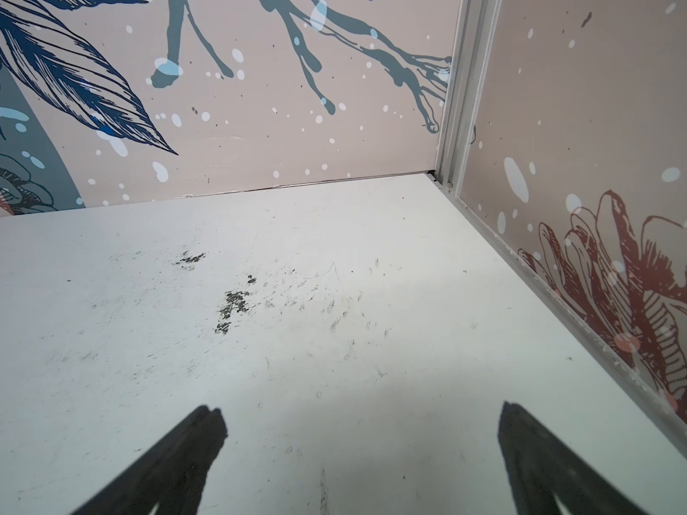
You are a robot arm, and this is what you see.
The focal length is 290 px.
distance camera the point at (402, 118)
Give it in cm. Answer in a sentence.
The point at (402, 118) sits 45.5 cm from the camera.
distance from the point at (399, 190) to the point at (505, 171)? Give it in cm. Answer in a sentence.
Taking depth into account, the point at (399, 190) and the point at (505, 171) are 14.4 cm apart.
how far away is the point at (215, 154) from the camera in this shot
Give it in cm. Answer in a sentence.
Measured from the camera, the point at (215, 154) is 44.2 cm away.
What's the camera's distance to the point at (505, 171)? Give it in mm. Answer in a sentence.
The estimated depth of the point at (505, 171) from the camera is 375 mm.
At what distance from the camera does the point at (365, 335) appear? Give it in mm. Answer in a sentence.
Seen from the camera, the point at (365, 335) lies at a depth of 244 mm.
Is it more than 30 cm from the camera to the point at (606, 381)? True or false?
False
